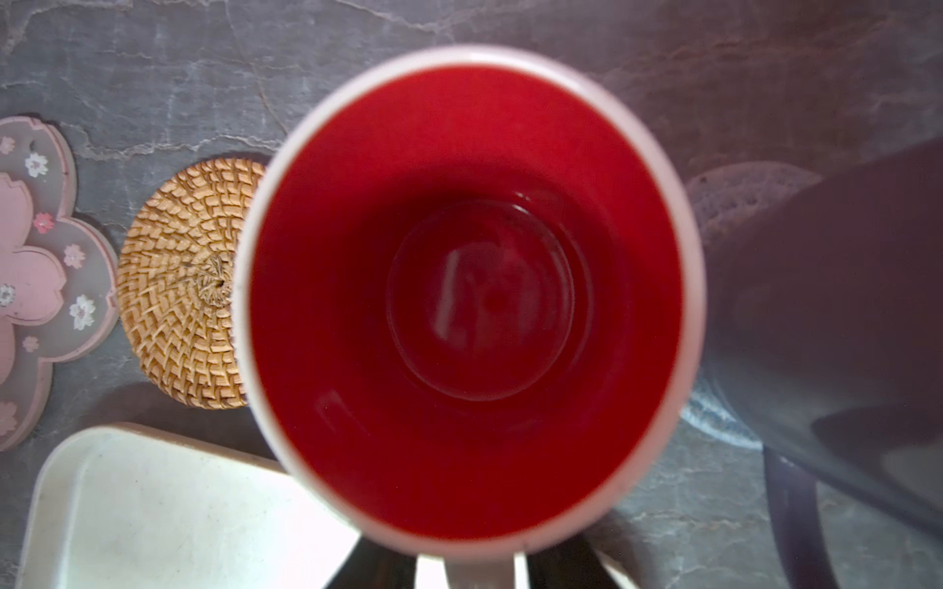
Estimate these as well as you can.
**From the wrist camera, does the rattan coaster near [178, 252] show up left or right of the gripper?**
Hmm, left.

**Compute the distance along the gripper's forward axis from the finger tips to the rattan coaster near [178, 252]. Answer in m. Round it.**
Around 0.08 m to go.

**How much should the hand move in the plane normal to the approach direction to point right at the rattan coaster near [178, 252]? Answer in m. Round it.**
Shift 0.13 m left and 0.03 m up.

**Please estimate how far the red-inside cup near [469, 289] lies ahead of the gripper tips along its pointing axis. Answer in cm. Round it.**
6 cm more.

